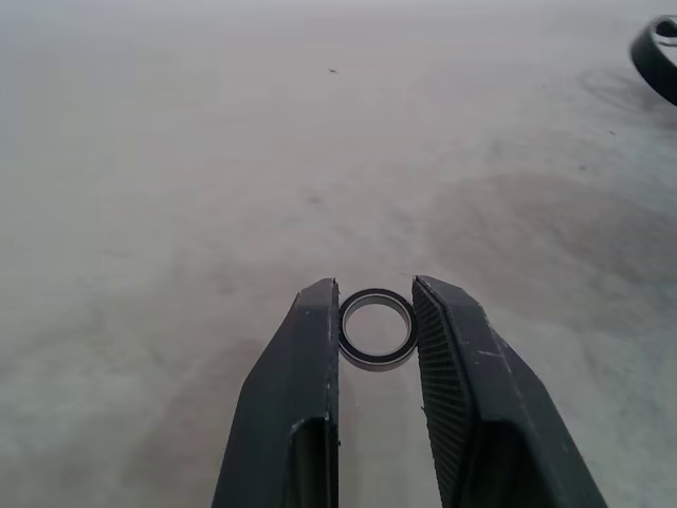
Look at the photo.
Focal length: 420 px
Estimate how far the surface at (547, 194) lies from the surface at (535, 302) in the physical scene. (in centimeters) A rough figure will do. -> approximately 7 centimeters
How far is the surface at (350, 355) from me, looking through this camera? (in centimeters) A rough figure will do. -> approximately 11 centimeters
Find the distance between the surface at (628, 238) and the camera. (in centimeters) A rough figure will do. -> approximately 16 centimeters
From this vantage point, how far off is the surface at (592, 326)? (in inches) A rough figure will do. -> approximately 5 inches
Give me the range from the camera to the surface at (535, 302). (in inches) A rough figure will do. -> approximately 5 inches
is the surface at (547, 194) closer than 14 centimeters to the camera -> no
